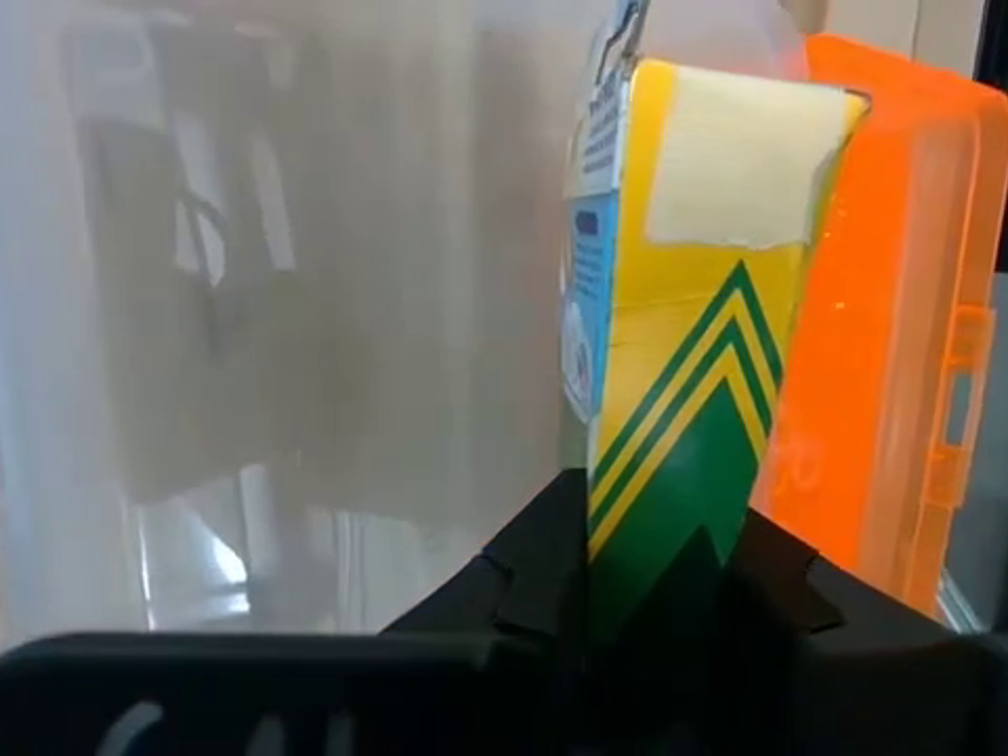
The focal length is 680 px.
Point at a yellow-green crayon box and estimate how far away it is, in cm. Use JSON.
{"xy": [708, 145], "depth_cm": 6.2}
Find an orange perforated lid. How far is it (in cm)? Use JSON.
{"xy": [862, 481], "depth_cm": 24.6}
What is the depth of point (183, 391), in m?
0.113
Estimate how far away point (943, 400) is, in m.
0.248
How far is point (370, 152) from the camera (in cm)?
12.5
